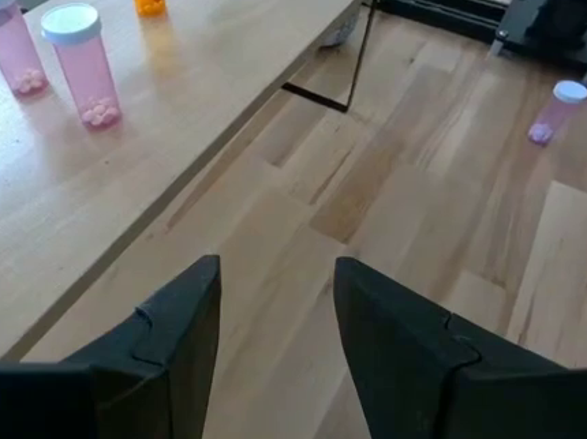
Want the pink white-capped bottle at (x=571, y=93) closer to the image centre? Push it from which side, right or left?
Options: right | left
right
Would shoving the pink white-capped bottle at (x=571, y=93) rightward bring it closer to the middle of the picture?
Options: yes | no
no
